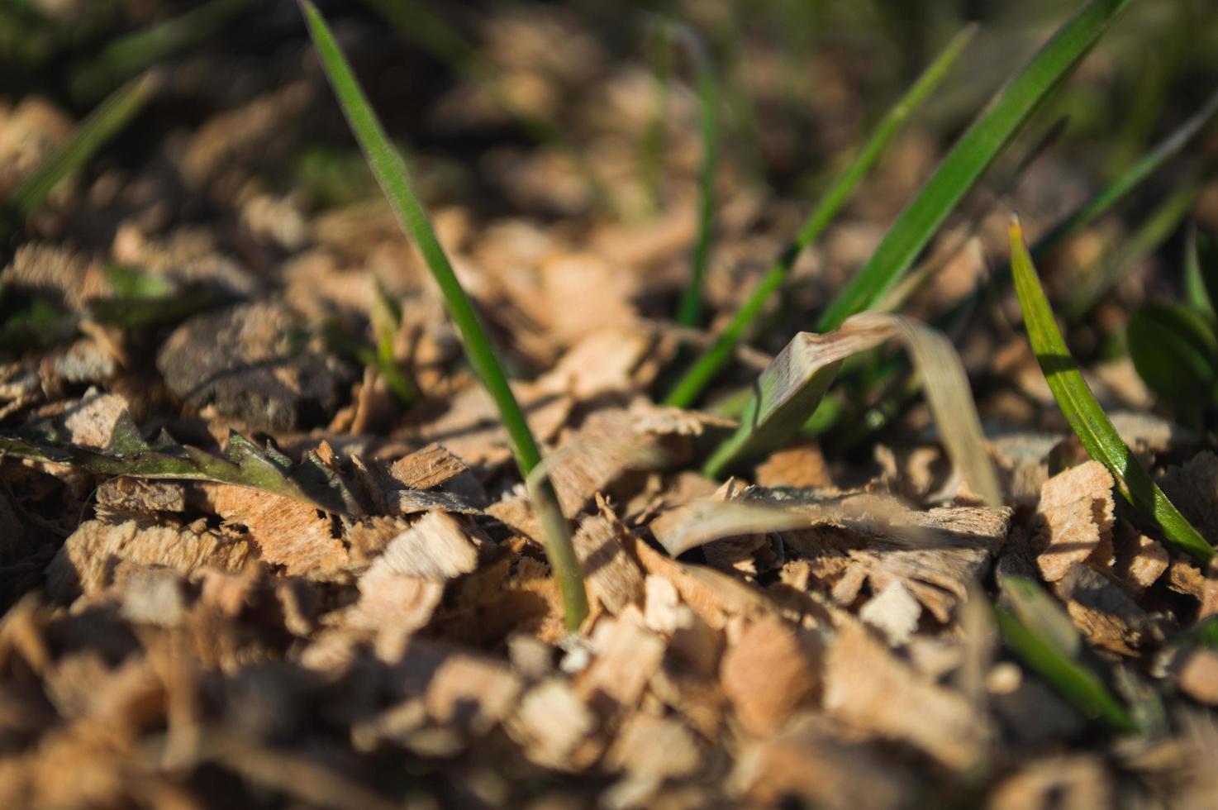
> What is the depth value of the green grass blade at column 814, row 223 (inches)? A rough figure will do.
5 in
